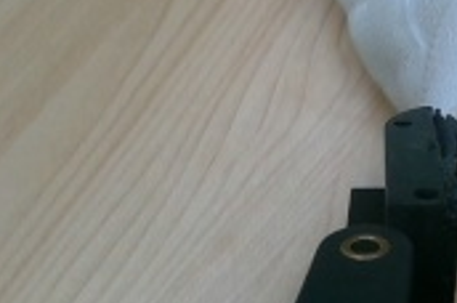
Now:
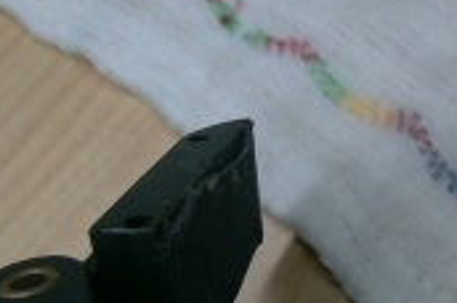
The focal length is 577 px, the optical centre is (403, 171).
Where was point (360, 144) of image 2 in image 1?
hidden
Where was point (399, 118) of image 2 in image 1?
hidden
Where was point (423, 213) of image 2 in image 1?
out of view
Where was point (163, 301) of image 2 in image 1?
on the gripper
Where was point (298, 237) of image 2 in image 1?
out of view
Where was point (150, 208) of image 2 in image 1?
on the gripper
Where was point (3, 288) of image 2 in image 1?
on the gripper
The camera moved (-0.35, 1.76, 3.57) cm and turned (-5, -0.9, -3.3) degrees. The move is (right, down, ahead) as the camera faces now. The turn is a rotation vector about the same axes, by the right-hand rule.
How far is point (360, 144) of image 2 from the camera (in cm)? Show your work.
Same point in image 1: hidden, so can't triangulate
Estimated depth ≈ 11.7 cm
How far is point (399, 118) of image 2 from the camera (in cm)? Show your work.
Same point in image 1: hidden, so can't triangulate
Estimated depth ≈ 11.9 cm
